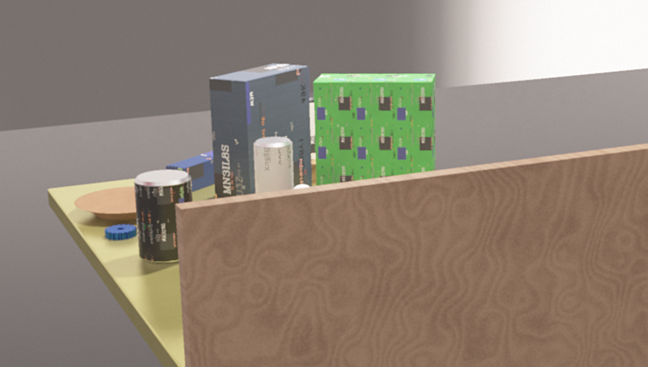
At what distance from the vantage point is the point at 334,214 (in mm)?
1091

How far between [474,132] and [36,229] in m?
2.393

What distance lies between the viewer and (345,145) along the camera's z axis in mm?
1547

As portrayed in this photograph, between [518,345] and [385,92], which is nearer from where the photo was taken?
[518,345]

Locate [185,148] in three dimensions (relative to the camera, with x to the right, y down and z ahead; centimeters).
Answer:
(-67.4, -16.9, 553.4)

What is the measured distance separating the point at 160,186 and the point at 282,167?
0.185 meters

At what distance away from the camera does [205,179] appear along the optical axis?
1858 mm

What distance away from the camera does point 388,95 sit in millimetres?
1521

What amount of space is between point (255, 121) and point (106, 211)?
26.9 centimetres

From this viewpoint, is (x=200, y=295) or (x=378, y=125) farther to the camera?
(x=378, y=125)

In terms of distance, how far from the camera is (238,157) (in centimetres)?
167.4

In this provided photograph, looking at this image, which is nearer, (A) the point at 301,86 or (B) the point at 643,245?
(B) the point at 643,245

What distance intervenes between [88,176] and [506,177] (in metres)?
4.066

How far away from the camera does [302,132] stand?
1.771 m

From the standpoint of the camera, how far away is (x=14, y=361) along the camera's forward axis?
3.023 metres

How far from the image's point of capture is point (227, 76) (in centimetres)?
168.0

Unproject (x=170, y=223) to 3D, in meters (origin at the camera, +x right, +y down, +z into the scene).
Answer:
(-0.198, 0.051, 1.460)
